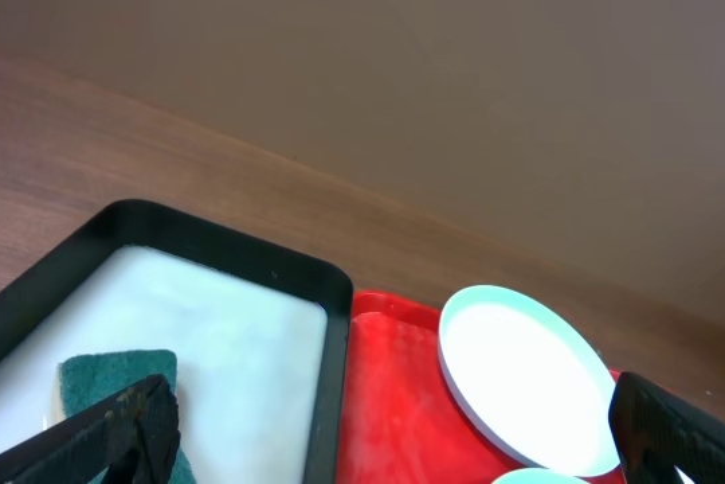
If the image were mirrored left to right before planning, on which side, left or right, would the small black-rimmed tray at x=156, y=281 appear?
Right.
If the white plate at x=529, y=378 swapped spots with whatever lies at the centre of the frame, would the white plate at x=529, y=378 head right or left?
Left.
